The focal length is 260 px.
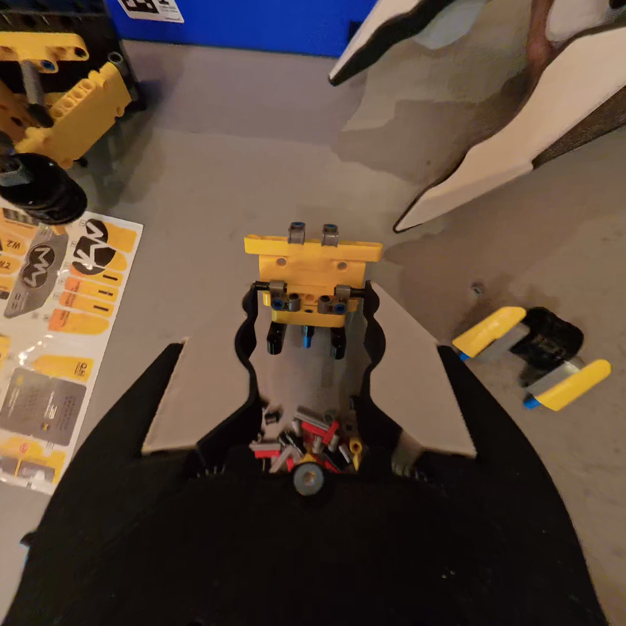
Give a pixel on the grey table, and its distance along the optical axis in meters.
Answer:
[209,171], 0.188 meters

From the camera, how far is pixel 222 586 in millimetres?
40

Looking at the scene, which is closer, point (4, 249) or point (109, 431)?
point (109, 431)

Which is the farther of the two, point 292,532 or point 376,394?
point 376,394

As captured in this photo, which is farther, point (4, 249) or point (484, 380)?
point (4, 249)

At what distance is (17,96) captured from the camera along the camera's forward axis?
15.7 cm

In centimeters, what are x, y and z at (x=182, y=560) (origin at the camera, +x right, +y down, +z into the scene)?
(-2.1, 4.0, 4.2)

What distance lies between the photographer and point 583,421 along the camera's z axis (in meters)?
0.162

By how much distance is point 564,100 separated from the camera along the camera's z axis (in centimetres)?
10.1

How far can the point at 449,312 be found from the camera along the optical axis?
0.172 metres

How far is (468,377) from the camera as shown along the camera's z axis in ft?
0.262

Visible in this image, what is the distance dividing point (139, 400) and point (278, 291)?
0.251 ft

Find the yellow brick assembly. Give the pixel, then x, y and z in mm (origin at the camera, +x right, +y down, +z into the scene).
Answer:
(313, 280), at (0, -17, 139)

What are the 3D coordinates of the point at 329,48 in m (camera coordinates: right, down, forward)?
(0.012, -0.183, 0.182)

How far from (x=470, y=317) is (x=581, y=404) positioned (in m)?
0.083

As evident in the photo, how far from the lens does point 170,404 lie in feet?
0.233

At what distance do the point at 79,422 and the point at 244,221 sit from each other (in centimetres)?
17.7

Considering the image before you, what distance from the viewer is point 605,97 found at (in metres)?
0.095

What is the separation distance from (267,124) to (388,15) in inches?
3.67
